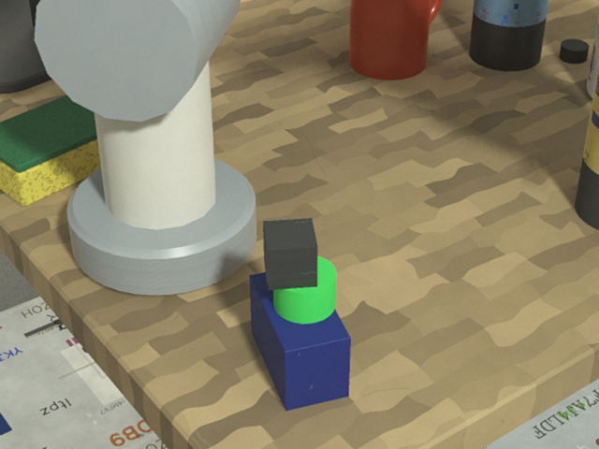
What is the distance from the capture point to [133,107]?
23.36 inches

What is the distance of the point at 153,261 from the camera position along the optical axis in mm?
642

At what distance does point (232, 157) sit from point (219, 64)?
0.148 meters

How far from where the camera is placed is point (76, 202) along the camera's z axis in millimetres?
682

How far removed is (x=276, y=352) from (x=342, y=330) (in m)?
0.037

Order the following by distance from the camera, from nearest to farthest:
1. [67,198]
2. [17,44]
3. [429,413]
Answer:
[429,413] → [67,198] → [17,44]

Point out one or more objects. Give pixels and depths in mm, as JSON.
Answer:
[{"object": "cap", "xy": [574, 51], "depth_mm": 903}]

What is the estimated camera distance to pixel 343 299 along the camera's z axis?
2.164ft

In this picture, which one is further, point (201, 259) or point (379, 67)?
point (379, 67)

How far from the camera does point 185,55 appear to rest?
0.568 metres

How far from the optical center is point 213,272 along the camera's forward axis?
2.170 ft

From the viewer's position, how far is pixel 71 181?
75.8 centimetres

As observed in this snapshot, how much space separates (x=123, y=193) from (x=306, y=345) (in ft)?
0.530

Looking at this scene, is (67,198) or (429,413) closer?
(429,413)

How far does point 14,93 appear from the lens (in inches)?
34.25

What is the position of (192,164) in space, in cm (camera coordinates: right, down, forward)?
(-6.3, -3.6, 64.4)

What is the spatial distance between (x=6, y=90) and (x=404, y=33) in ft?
1.045

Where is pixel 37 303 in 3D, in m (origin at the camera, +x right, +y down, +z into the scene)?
(-0.407, 0.123, 1.704)
